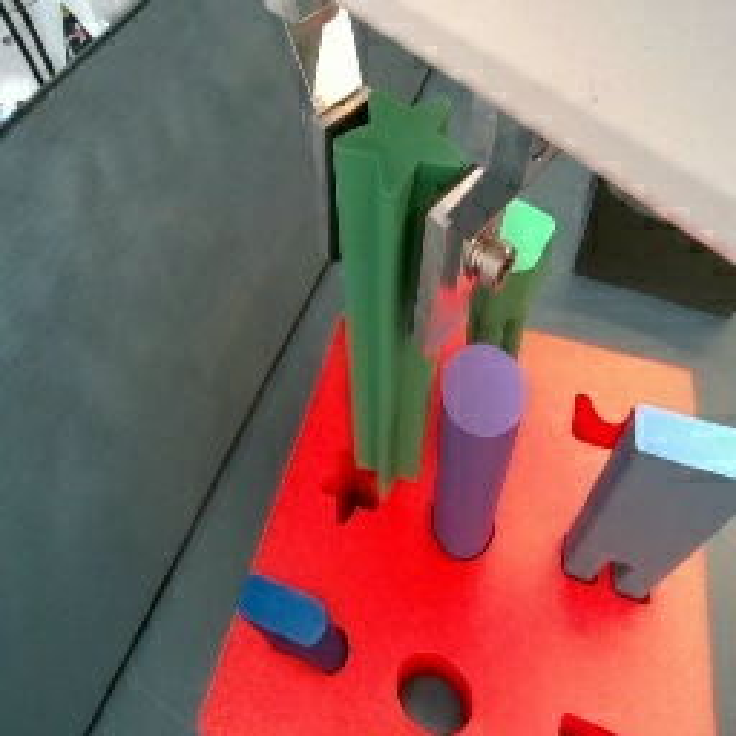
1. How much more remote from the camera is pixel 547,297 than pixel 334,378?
around 74 mm
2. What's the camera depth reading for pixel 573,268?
around 389 mm
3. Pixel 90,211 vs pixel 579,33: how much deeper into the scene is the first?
around 240 mm
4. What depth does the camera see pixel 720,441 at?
around 154 mm
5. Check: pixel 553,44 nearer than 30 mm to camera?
no
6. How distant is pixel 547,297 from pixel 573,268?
around 34 mm
